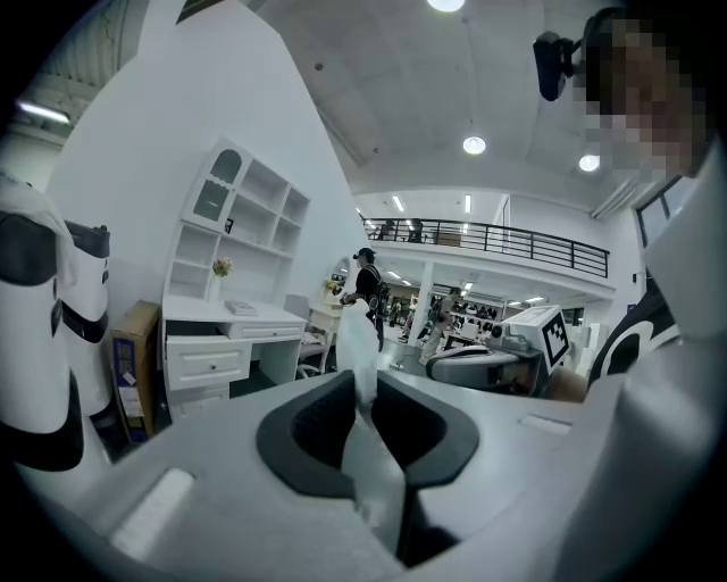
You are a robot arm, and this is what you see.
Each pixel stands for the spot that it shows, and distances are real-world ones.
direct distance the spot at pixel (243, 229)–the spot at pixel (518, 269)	5.53 meters.
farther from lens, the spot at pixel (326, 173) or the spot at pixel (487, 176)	The spot at pixel (487, 176).
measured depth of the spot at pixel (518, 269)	3.52 meters.
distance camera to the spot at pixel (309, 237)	2.04 meters.
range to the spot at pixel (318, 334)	2.02 meters.
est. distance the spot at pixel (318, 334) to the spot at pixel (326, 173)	2.12 meters.
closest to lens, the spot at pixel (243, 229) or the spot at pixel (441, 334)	The spot at pixel (243, 229).
